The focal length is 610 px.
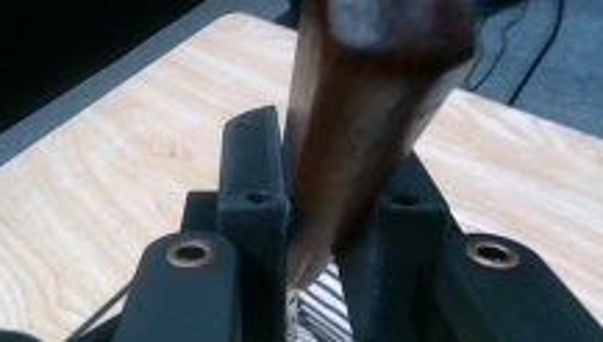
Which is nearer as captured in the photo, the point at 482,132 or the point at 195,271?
the point at 195,271

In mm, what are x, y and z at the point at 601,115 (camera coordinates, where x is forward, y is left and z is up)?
(1340, -635, 121)

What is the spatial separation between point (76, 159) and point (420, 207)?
530 millimetres

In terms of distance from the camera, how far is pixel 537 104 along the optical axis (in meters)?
1.398

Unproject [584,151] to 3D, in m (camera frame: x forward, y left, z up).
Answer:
(0.463, -0.207, 0.015)

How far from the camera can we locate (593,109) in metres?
1.353

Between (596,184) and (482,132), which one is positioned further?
(482,132)

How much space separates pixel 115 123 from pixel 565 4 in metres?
1.435

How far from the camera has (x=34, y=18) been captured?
2.980 ft

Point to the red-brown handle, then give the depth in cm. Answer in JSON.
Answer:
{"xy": [379, 34], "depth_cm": 5.2}

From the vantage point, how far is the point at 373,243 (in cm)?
8.2

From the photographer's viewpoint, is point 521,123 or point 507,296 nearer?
point 507,296

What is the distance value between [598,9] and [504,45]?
270mm

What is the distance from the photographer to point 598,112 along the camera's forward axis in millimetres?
1345

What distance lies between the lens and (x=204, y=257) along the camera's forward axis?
2.84 inches

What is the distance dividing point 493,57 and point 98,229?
50.28 inches

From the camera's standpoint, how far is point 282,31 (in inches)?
25.63

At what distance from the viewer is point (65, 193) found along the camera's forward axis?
0.526 metres
